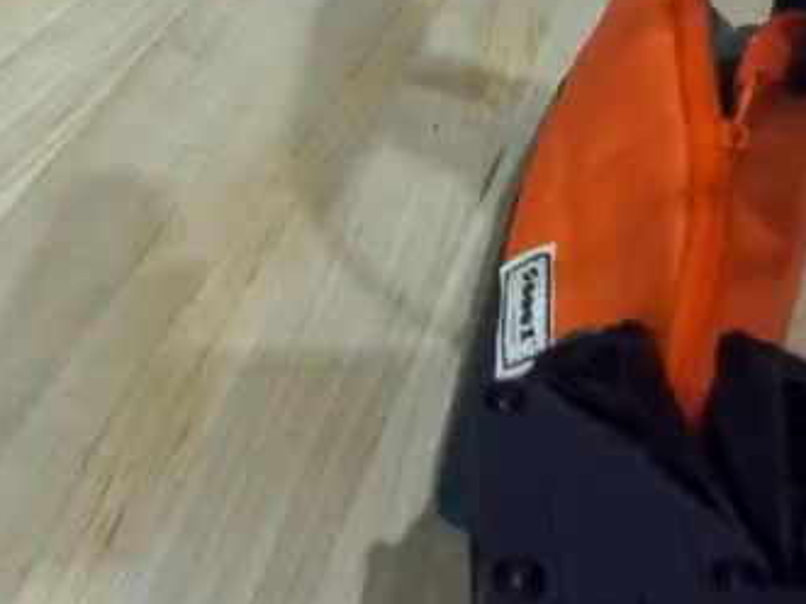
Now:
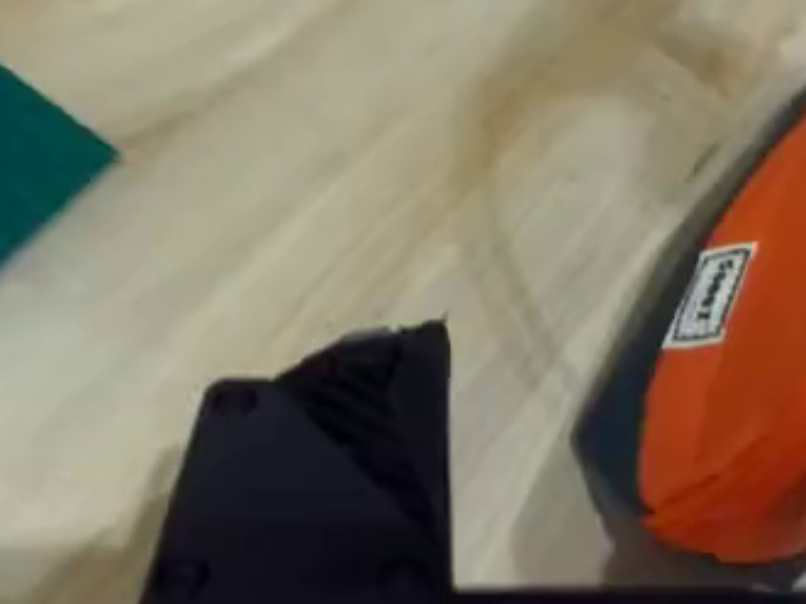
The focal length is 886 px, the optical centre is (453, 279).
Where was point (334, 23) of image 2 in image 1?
[68, 166]
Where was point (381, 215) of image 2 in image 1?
[161, 335]
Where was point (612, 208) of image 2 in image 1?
[410, 248]
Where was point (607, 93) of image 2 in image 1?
[375, 142]
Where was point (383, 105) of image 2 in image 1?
[139, 228]
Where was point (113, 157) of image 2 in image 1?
out of view
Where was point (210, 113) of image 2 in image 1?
out of view
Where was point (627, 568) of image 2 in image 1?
out of view
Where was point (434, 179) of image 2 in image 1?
[211, 281]
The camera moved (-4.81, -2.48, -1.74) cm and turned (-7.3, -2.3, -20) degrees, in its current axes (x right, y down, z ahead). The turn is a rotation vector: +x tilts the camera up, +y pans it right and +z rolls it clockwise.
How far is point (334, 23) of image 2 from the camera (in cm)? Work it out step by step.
In image 1: (68, 166)
Lens distortion: small
With the camera's turn undone = (68, 166) rotated by (7.3, 2.3, 20) degrees = (179, -69)
Disparity in x = 179 - 334 = -155 px
Pixels from centre = 179 - 453 = -274 px
Depth = (focal length * move right - pixels from centre * move ahead) / disparity = (886 * (-4.81) - (-274) * (-1.74)) / (-155) = (-4261.66 - 476.76) / (-155) = -4738.42 / (-155) = 30.6 cm
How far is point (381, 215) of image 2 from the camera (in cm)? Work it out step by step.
In image 1: (161, 335)
Lens distortion: small
With the camera's turn undone = (161, 335) rotated by (7.3, 2.3, 20) degrees = (215, 128)
Disparity in x = 215 - 381 = -166 px
Pixels from centre = 215 - 453 = -238 px
Depth = (focal length * move right - pixels from centre * move ahead) / disparity = (886 * (-4.81) - (-238) * (-1.74)) / (-166) = (-4261.66 - 414.12) / (-166) = -4675.78 / (-166) = 28.2 cm
